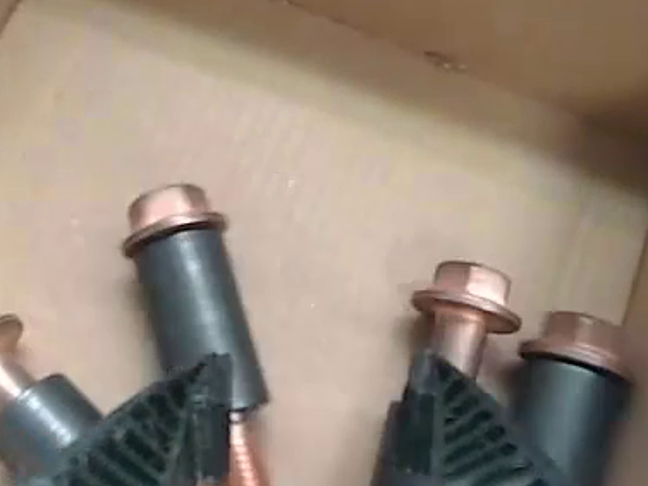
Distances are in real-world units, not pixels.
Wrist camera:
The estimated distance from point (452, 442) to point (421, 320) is 0.060 m.
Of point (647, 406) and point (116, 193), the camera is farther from point (116, 193).
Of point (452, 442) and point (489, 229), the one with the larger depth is point (489, 229).
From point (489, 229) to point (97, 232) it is 0.085 m.
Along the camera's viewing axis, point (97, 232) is 0.165 m out.
